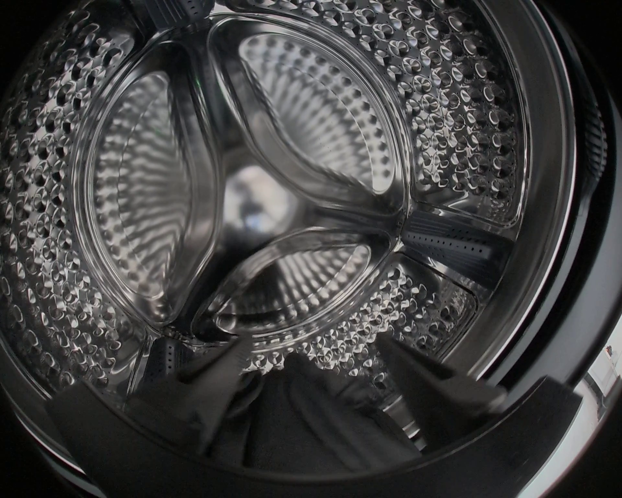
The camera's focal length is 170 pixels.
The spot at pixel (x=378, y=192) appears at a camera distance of 24 cm.
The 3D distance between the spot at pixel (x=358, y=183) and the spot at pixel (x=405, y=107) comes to 14 cm.
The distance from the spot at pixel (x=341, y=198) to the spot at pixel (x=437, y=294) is 19 cm.
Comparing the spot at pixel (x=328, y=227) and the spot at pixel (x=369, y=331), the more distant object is the spot at pixel (x=369, y=331).
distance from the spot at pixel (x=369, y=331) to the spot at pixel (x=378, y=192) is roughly 22 cm
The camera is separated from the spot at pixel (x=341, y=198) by 20 cm.
